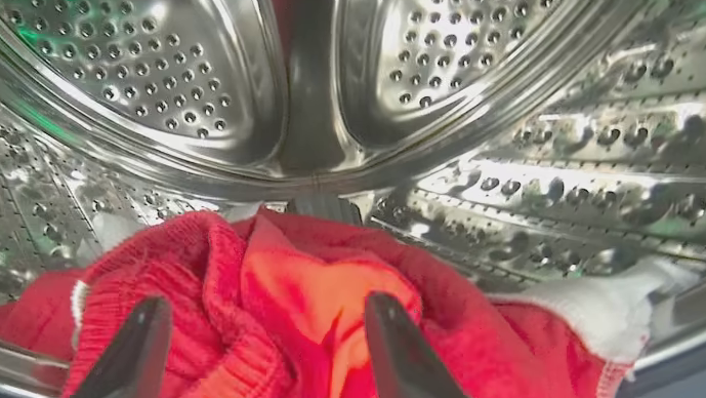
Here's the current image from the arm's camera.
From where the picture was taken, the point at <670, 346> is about 5.5 inches away.
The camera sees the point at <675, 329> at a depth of 5.5 inches.
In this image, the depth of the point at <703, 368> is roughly 5.2 inches.
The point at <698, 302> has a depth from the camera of 5.6 inches.
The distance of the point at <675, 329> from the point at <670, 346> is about 0.2 inches.
